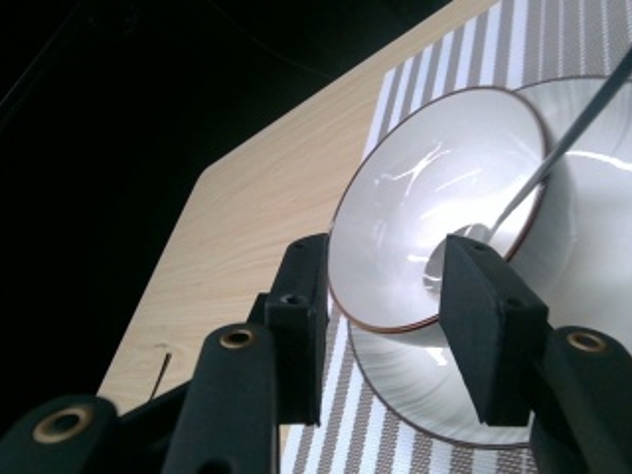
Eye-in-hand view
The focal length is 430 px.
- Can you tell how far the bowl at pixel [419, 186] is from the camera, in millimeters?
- ~219mm
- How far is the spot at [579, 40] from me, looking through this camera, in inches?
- ~9.9in
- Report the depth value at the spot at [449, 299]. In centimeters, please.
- ~10.4cm
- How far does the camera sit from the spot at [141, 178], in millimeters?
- ~1339mm
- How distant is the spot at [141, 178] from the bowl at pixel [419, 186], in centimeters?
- ~127.3cm
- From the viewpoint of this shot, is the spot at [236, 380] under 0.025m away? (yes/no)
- no
